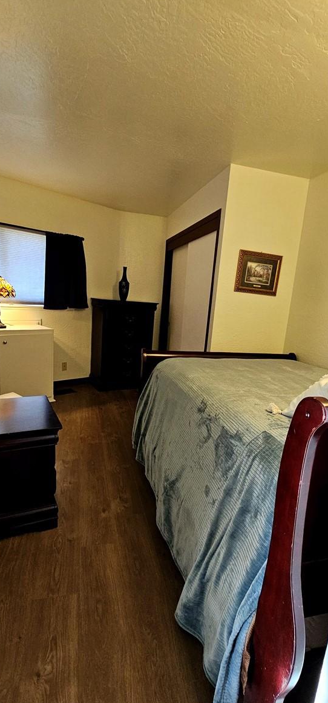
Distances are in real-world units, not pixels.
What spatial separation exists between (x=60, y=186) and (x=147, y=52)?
7.01 feet

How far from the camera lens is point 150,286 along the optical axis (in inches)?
167

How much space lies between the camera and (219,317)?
2620 millimetres

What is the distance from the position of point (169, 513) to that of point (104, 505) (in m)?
0.51

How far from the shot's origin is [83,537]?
1427mm

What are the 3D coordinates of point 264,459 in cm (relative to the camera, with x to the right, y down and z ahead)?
(28, 30, 83)

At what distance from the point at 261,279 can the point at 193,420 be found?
1.81m

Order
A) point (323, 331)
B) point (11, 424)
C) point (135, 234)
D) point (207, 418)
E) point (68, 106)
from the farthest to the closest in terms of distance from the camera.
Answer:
point (135, 234) → point (323, 331) → point (68, 106) → point (11, 424) → point (207, 418)

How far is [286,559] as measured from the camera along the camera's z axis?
23.9 inches

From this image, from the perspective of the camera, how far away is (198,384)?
55.8 inches

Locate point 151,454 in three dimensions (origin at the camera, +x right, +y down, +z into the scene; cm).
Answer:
(-7, 60, 173)

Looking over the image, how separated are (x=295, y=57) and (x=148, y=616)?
93.3 inches

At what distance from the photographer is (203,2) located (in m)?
1.20

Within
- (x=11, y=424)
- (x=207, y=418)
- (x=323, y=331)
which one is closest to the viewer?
(x=207, y=418)

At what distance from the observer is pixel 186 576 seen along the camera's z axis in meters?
1.15

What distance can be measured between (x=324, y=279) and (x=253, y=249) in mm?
613

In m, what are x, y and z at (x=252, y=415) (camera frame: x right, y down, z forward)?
(0.31, 0.22, 1.04)

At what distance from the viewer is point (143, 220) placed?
161 inches

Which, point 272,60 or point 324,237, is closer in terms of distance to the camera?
point 272,60

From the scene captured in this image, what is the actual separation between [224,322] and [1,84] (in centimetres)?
206

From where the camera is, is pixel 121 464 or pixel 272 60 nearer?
pixel 272 60

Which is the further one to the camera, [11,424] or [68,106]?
[68,106]

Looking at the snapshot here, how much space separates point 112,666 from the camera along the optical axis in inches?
35.7
